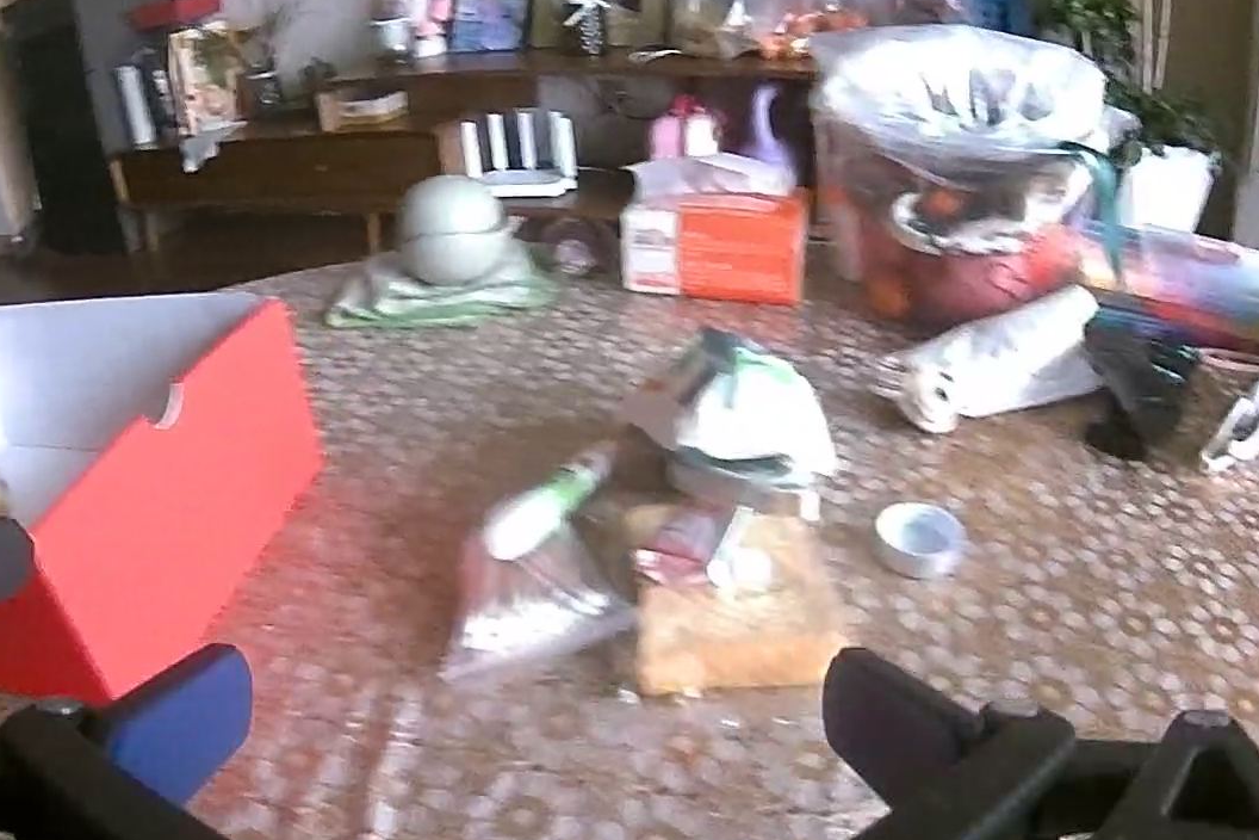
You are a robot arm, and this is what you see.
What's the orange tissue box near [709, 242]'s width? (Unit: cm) Roughly 7.8 centimetres.
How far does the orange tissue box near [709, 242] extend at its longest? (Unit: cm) Roughly 13.7 centimetres.
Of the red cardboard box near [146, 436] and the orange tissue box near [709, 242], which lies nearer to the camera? The red cardboard box.
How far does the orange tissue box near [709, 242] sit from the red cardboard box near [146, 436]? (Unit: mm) Roughly 428 millimetres.
